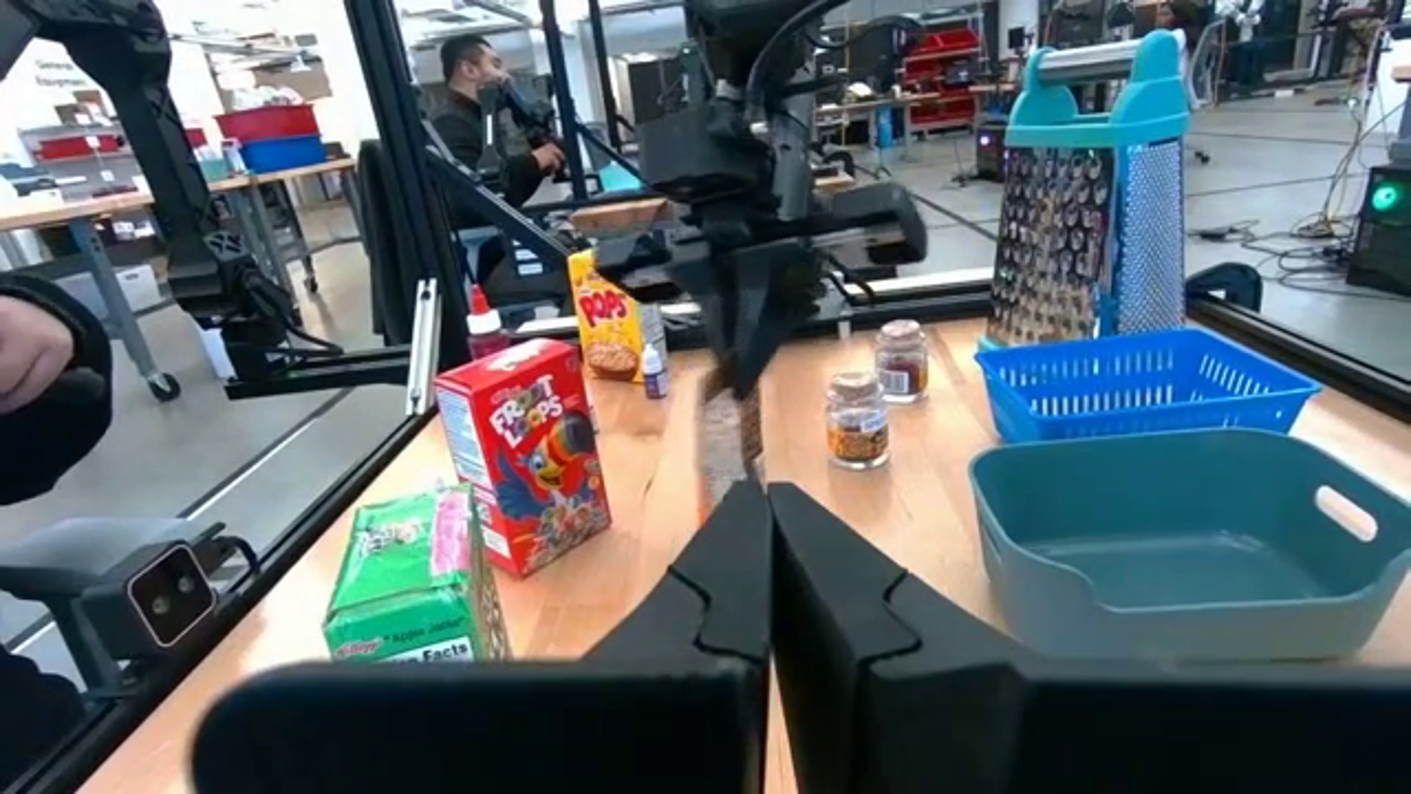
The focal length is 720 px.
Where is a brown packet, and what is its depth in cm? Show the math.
Location: (728, 417)
Opposite edges: (698, 447), (762, 444)
Span in pixels = √((762 - 698)² + (447 - 444)²) = 64 px
Real span ≈ 3.6 cm
Depth = focal length × real span / span in pixels = 720 × 3.6 / 64 = 40.5 cm
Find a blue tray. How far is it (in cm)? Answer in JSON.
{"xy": [1158, 382], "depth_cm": 48.6}
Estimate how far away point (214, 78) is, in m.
3.980
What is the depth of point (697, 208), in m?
0.380
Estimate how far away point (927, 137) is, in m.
4.954
